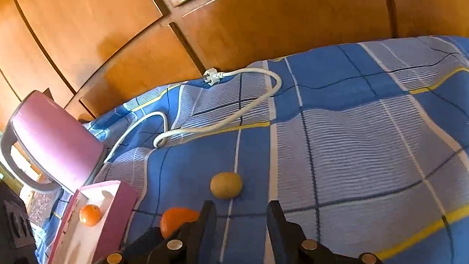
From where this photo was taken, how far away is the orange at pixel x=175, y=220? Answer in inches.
The camera is 6.0 in from the orange at pixel x=175, y=220.

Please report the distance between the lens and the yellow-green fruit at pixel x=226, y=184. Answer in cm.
Approximately 17.9 cm.

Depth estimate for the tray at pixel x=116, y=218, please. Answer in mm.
About 199 mm.

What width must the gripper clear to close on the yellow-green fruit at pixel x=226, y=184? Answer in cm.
Just about 3.0 cm.

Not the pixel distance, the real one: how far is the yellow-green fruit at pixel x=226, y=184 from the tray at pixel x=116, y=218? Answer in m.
Straight line: 0.145 m.

